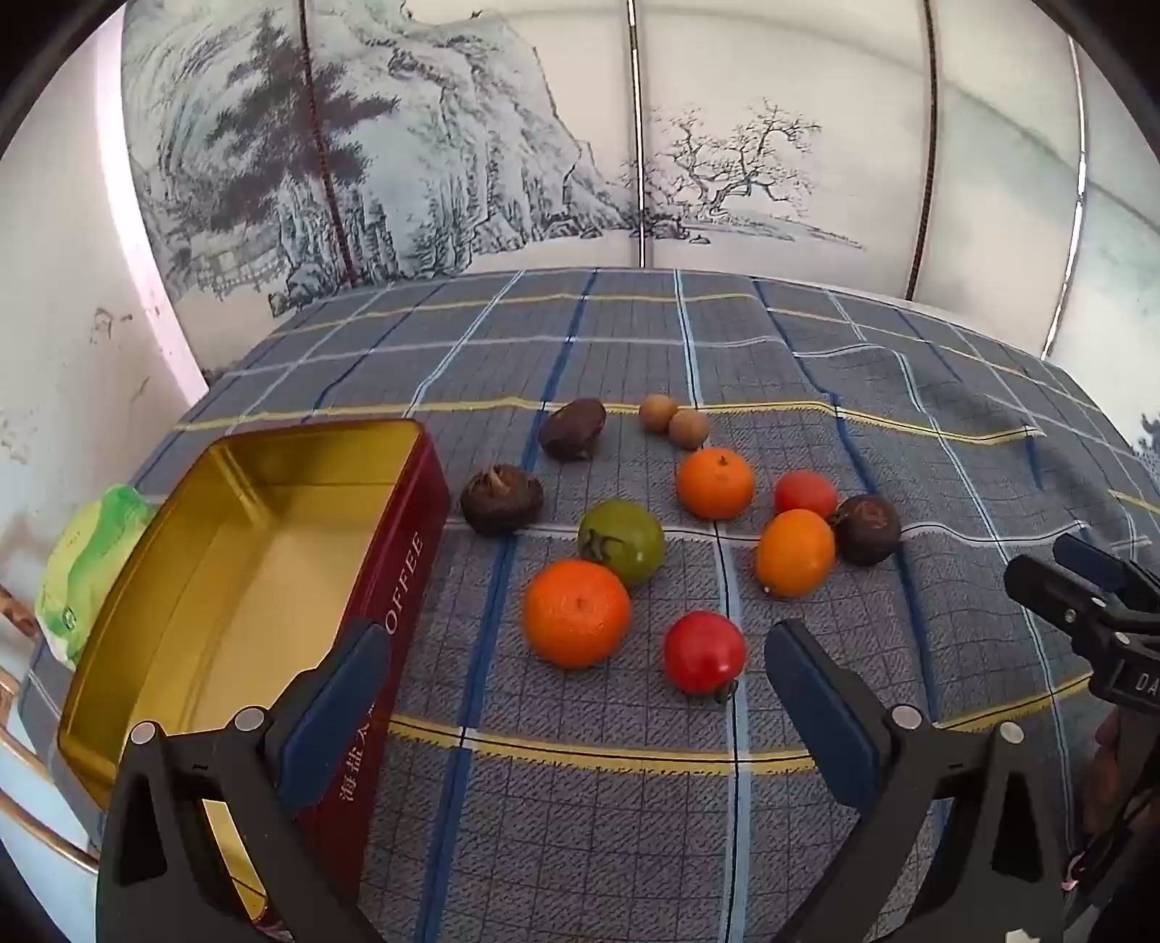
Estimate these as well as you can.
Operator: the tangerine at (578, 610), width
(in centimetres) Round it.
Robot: 4 centimetres
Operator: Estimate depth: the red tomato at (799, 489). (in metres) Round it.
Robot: 0.20 metres
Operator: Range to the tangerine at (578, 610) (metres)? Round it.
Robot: 0.16 metres
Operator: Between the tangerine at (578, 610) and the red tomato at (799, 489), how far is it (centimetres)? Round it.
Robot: 12 centimetres
